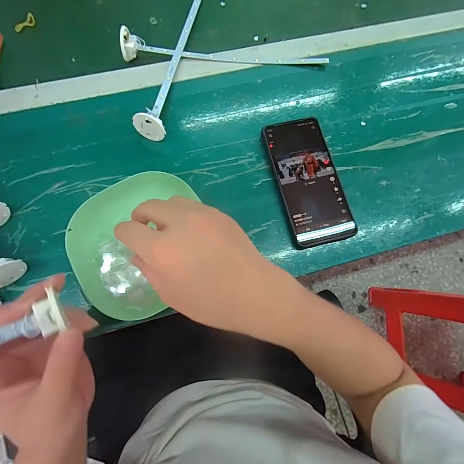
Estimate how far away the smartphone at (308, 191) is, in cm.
29.2
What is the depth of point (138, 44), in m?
0.320
